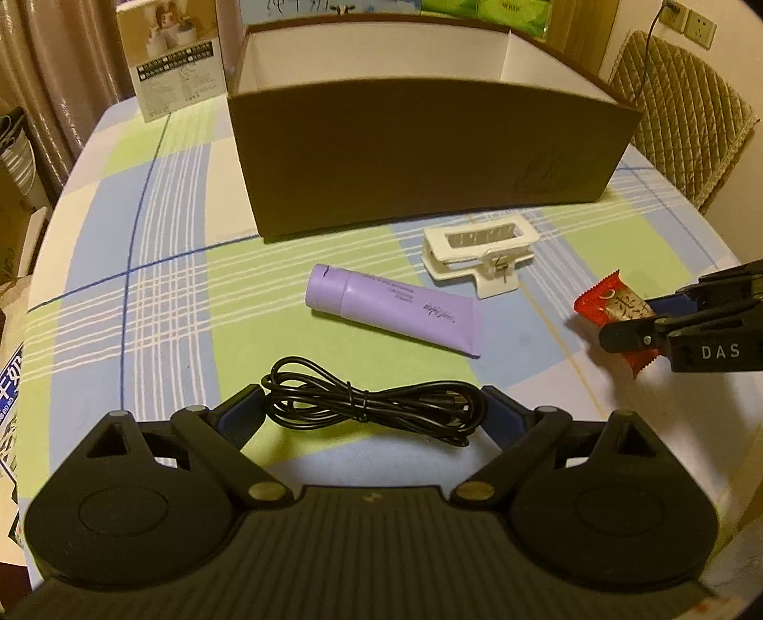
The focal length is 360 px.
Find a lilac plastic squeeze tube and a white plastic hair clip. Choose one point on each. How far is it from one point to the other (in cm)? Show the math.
Lilac plastic squeeze tube: pixel (396, 310), depth: about 20.8 cm
White plastic hair clip: pixel (479, 251), depth: about 22.8 cm
Gap in the image plane: about 6.9 cm
Depth gap = 22.8 - 20.8 = 2.0 cm
Straight-line distance = sqrt(gap in the image plane^2 + depth gap^2) = sqrt(6.9^2 + 2.0^2) = 7.2 cm
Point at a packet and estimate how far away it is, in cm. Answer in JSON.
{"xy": [615, 310], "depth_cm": 18.6}
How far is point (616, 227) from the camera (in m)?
0.296
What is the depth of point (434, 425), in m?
0.134
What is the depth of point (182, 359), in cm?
20.4
